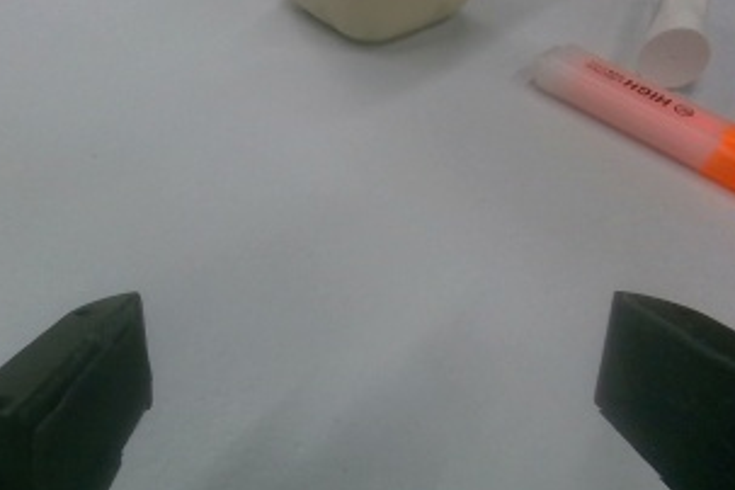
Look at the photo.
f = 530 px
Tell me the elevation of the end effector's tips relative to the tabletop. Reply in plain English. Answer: I'd estimate 3.7 centimetres.
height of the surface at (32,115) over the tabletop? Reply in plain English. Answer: Its height is 0.0 centimetres.
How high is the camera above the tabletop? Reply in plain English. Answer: It's 13.1 centimetres up.
